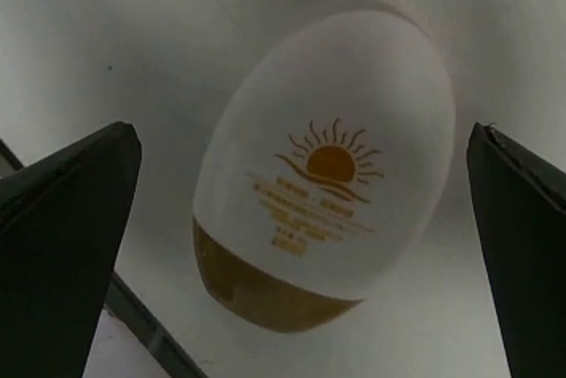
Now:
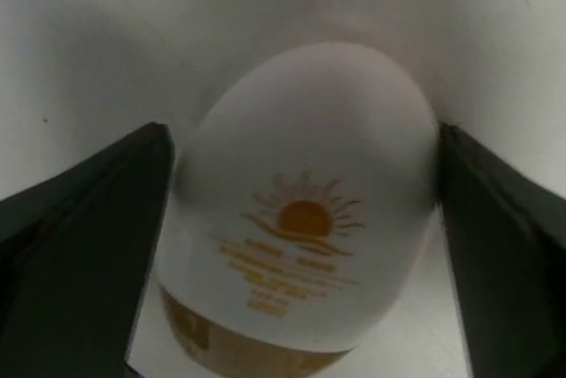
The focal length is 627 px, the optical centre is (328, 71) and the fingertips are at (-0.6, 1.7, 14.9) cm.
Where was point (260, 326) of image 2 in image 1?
[281, 264]
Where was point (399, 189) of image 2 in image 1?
[415, 144]
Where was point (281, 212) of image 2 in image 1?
[311, 156]
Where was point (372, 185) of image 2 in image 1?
[392, 137]
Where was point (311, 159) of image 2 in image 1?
[341, 109]
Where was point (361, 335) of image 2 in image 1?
[372, 284]
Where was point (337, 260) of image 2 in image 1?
[355, 206]
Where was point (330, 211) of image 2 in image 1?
[354, 158]
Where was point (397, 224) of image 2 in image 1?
[412, 176]
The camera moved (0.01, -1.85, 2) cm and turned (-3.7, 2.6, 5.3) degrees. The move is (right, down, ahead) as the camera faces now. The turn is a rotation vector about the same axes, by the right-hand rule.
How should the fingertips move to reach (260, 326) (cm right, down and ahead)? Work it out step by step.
Same point in image 1: (281, 264)
Lens distortion: small
Without the rotation = (281, 264) rotated by (3.7, -2.6, -5.3) degrees = (269, 226)
Disparity in y = 226 - 326 = -100 px
Pixels from centre = 226 - 71 = 155 px
Depth = (focal length × move down - pixels from centre × move ahead) / disparity = (627 × (-1.85) - 155 × 2) / (-100) = (-1159.95 - 310) / (-100) = -1469.95 / (-100) = 14.7 cm
Right of the camera = (x - centre x) × depth / focal length = (260 - 328) × 14.7 / 627 = -1.6 cm
Down from the camera = (y - centre y) × depth / focal length = (326 - 71) × 14.7 / 627 = 6.0 cm
From the fingertips = (right, down, depth) - fingertips = (-1.6, 6.0, 14.7) - (-0.6, 1.7, 14.9) = (-1.0, 4.3, -0.2) cm
Between the fingers? no
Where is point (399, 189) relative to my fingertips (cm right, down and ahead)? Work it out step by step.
Same point in image 1: (415, 144)
Lens distortion: small
Without the rotation = (415, 144) rotated by (3.7, -2.6, -5.3) degrees = (390, 96)
Disparity in y = 96 - 189 = -93 px
Pixels from centre = 96 - 71 = 25 px
Depth = (focal length × move down - pixels from centre × move ahead) / disparity = (627 × (-1.85) - 25 × 2) / (-93) = (-1159.95 - 50) / (-93) = -1209.95 / (-93) = 13.0 cm
Right of the camera = (x - centre x) × depth / focal length = (399 - 328) × 13.0 / 627 = 1.5 cm
Down from the camera = (y - centre y) × depth / focal length = (189 - 71) × 13.0 / 627 = 2.4 cm
From the fingertips = (right, down, depth) - fingertips = (1.5, 2.4, 13.0) - (-0.6, 1.7, 14.9) = (2.1, 0.7, -1.9) cm
Between the fingers? maybe
